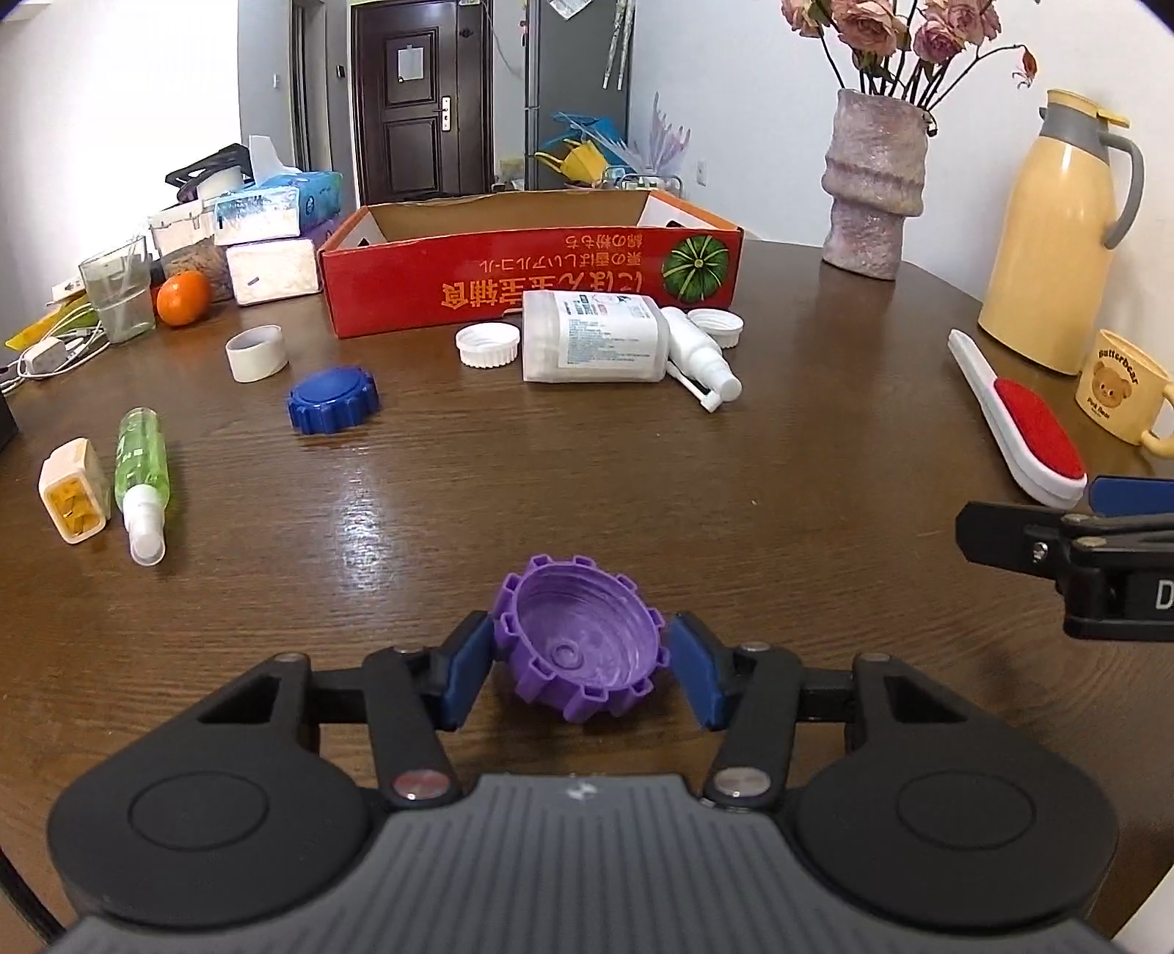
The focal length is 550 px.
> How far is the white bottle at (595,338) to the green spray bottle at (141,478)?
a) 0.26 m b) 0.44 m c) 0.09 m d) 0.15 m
a
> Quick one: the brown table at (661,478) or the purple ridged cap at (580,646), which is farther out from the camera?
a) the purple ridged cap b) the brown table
b
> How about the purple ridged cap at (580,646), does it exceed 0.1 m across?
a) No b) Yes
a
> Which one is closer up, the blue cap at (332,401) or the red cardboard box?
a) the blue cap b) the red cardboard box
a
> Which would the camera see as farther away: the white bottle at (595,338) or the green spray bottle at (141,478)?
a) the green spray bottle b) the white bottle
b
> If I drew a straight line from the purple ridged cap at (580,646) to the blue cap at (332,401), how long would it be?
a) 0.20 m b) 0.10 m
a
